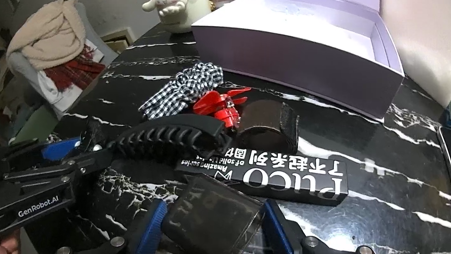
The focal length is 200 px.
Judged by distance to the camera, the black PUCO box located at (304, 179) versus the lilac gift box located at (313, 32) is closer.
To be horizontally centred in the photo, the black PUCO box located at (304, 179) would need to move left.
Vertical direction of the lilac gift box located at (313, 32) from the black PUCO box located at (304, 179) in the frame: up
